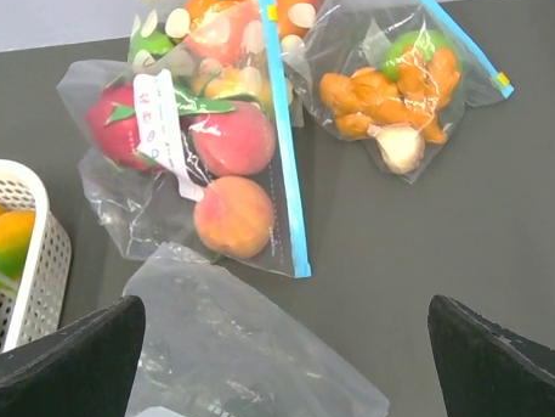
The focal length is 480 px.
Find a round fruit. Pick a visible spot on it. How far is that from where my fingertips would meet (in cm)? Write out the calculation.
Where the fingertips would meet: at (285, 306), depth ≈ 14.9 cm
Round fruit: at (233, 213), depth ≈ 41.1 cm
Ahead = object depth - fingertip depth = 41.1 - 14.9 = 26.2 cm
Right of the fingertips ≈ -5.1 cm
Down from the fingertips ≈ -4.4 cm
Total distance = sqrt(ahead^2 + right^2 + down^2) = sqrt(26.2^2 + (-5.1)^2 + (-4.4)^2) = 27.1 cm
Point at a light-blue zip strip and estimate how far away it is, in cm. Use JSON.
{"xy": [295, 219], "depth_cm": 44.0}
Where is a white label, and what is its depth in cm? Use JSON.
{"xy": [160, 145], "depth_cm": 40.3}
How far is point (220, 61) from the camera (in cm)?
46.9
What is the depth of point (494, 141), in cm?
48.2
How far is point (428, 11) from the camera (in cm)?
44.8
